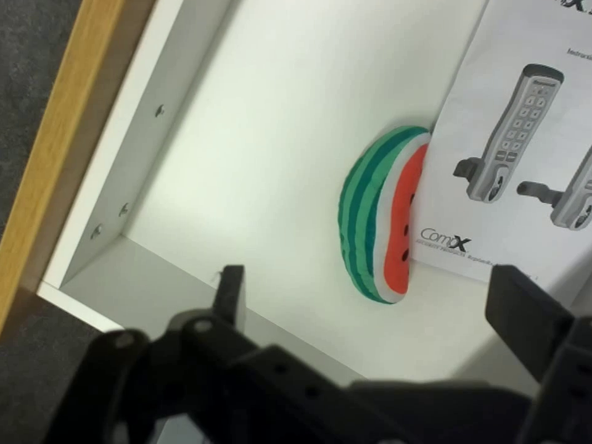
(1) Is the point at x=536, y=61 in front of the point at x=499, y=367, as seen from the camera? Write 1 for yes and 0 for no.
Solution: 1
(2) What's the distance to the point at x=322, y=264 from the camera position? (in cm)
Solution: The camera is 37.8 cm from the point at x=322, y=264.
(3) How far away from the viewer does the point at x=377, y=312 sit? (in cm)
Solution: About 39.1 cm from the camera.
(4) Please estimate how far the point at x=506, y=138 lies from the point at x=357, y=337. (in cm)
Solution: Roughly 20.4 cm in a straight line.
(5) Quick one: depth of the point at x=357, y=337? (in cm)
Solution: About 40.5 cm from the camera.
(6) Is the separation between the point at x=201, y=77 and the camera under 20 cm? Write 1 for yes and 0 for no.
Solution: 0
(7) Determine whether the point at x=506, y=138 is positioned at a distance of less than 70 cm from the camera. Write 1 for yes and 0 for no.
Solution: 1
